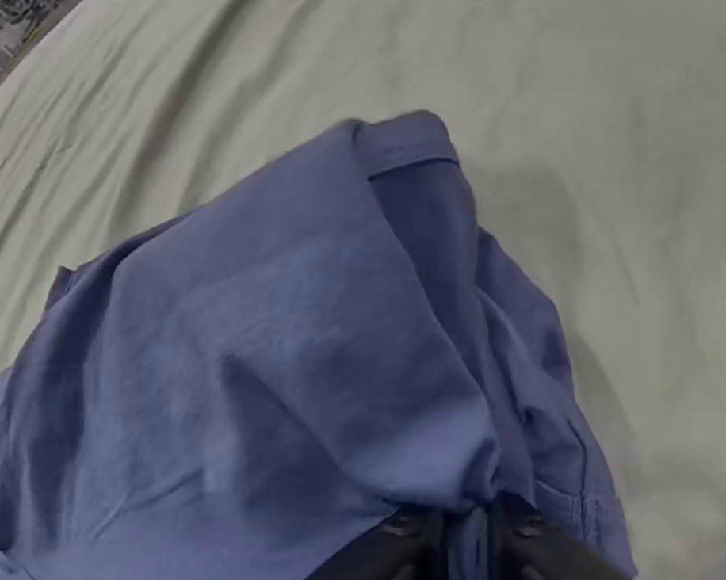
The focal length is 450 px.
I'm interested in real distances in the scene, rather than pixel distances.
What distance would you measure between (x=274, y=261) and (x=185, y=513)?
0.080 meters

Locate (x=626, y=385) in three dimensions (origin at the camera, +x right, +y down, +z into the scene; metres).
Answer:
(0.067, 0.025, 0.100)

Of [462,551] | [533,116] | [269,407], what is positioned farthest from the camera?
[533,116]

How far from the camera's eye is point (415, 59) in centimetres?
18.6

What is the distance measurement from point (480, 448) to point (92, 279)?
15.2cm

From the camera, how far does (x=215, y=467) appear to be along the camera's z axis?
0.117 meters

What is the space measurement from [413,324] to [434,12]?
0.179 meters

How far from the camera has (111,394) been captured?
141 mm

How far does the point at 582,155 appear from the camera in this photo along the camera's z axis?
0.133 metres

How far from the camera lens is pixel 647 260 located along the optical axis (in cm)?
11.0

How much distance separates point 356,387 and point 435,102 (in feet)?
0.399

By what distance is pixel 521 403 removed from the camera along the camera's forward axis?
9.7 centimetres

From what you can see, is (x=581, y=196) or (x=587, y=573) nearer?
(x=587, y=573)

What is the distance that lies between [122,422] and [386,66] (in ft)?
0.586

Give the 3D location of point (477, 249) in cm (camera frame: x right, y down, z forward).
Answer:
(3.0, -1.1, 11.7)

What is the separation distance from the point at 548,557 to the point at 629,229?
96mm

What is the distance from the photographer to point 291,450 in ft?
0.364

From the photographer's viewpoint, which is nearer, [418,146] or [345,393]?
[345,393]

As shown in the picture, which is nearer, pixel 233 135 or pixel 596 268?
pixel 596 268

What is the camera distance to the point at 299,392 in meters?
0.106

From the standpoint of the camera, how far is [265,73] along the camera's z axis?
229mm

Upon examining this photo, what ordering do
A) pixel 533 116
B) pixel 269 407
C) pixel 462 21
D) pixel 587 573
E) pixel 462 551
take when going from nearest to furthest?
pixel 587 573, pixel 462 551, pixel 269 407, pixel 533 116, pixel 462 21

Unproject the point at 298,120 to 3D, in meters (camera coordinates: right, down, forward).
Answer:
(-0.032, -0.077, 0.198)
